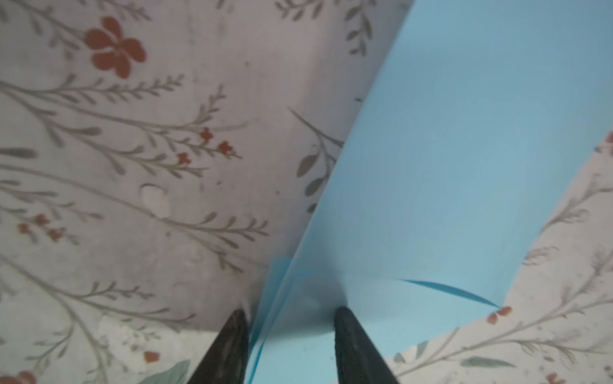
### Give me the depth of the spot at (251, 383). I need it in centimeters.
The z-distance from the camera to the spot at (251, 383) is 10.7 cm.

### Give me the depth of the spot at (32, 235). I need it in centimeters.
The z-distance from the camera to the spot at (32, 235) is 7.6 cm.

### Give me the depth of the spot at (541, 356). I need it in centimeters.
The z-distance from the camera to the spot at (541, 356) is 12.6 cm.

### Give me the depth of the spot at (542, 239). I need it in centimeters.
The z-distance from the camera to the spot at (542, 239) is 10.5 cm.

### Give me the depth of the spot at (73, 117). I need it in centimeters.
The z-distance from the camera to the spot at (73, 117) is 6.8 cm.

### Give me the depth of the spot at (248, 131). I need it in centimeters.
The z-distance from the camera to the spot at (248, 131) is 7.6 cm.

